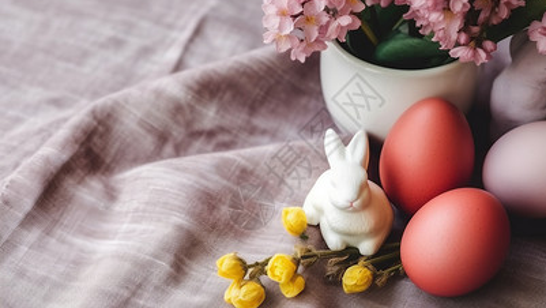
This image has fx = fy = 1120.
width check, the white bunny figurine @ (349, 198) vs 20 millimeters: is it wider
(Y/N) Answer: Y
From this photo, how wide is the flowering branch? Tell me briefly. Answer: 39 millimeters or so.
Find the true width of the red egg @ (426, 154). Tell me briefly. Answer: It measures about 45 millimeters.
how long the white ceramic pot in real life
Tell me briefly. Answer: Maybe 79 millimeters.
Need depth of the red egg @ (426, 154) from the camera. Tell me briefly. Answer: Looks like 545 millimeters.
